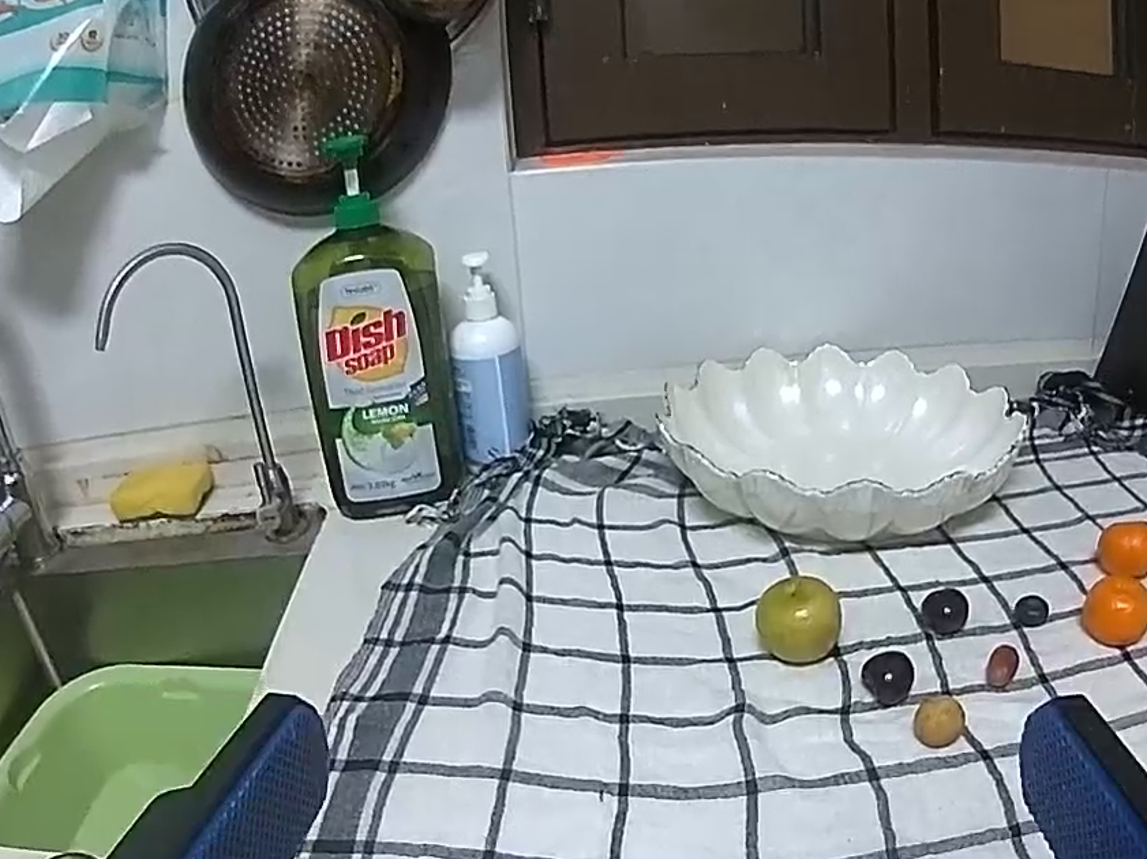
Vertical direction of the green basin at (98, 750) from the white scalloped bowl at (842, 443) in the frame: down
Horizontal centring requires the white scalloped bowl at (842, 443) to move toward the left.
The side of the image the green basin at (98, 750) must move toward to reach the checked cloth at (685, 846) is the right.
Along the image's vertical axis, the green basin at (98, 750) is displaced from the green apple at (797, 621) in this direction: down.
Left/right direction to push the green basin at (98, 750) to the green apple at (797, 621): right.
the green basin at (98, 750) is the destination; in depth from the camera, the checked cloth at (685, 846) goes farther
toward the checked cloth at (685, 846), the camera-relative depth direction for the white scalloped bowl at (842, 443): closer
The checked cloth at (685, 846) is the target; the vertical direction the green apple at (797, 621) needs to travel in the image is down.
